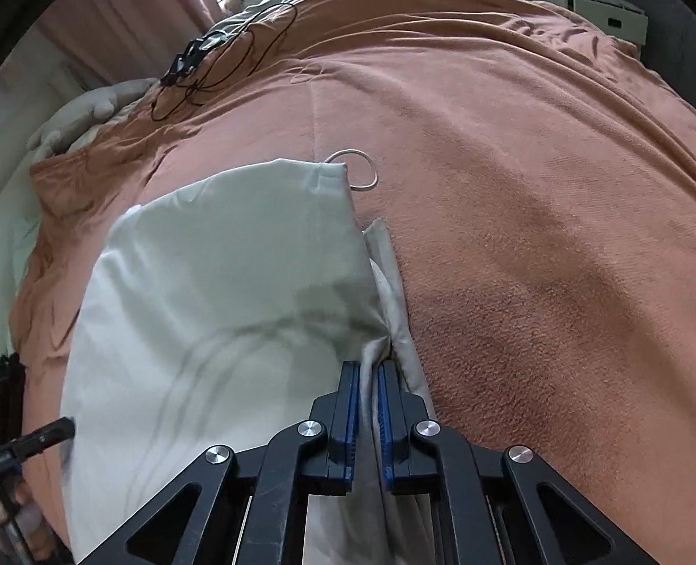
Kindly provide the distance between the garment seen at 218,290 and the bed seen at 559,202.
They're about 197mm apart.
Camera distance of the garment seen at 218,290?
Roughly 158mm from the viewpoint.
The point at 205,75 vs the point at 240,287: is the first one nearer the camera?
no
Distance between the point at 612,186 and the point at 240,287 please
Approximately 231mm.
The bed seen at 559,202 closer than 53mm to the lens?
no
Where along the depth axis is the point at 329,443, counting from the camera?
About 74mm from the camera.
